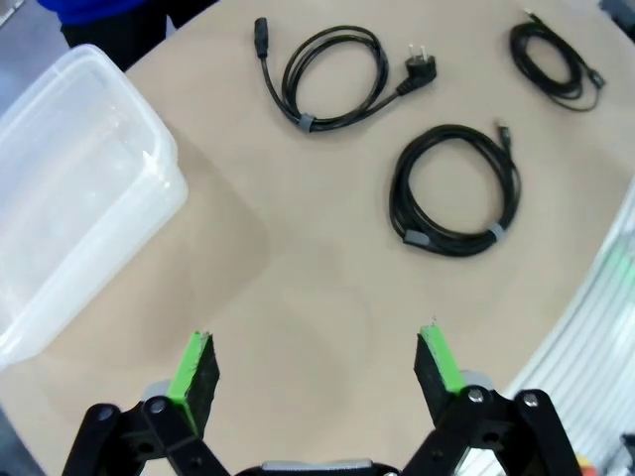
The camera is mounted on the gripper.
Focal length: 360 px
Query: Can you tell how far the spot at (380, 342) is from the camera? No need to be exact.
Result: Maybe 33 cm.
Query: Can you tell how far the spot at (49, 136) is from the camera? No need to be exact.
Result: Maybe 32 cm.
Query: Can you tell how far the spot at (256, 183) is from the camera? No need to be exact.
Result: Maybe 36 cm.
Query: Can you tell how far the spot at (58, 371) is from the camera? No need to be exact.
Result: Maybe 33 cm.
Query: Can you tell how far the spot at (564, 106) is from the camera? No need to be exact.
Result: Maybe 38 cm.
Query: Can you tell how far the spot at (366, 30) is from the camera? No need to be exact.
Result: Maybe 39 cm.
